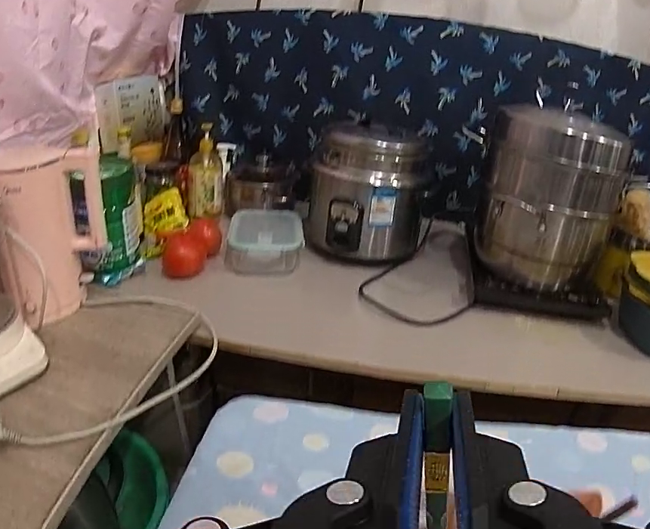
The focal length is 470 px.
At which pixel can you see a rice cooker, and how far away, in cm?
[368,204], 88.1 cm

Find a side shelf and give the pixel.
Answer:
(22, 472)

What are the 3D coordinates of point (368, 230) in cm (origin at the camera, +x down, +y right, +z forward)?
(-6.7, 8.3, 90.3)

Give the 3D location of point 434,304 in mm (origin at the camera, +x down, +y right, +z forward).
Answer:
(73, 200, 833)

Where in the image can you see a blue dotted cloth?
(286, 455)

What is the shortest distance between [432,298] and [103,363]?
0.582 m

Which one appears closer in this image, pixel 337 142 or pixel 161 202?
pixel 337 142

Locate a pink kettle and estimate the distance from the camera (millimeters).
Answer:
(49, 228), 608 millimeters

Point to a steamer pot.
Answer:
(553, 197)

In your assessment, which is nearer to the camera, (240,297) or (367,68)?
(240,297)

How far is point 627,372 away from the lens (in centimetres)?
65.2

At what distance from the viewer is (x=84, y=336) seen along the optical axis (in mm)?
624

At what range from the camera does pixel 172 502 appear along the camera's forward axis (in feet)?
1.544

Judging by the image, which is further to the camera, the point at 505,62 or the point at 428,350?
the point at 505,62

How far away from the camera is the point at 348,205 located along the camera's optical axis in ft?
2.915

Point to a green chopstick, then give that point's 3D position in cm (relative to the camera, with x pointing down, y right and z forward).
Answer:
(437, 517), at (7.1, 2.8, 11.3)

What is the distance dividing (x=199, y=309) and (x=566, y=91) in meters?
0.940

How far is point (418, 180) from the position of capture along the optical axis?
2.955 feet

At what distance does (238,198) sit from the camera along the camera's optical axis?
110.1 cm

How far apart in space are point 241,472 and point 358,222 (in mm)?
529

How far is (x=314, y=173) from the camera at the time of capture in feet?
3.047

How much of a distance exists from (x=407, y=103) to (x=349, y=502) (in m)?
1.099

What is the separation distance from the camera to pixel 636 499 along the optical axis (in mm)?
437
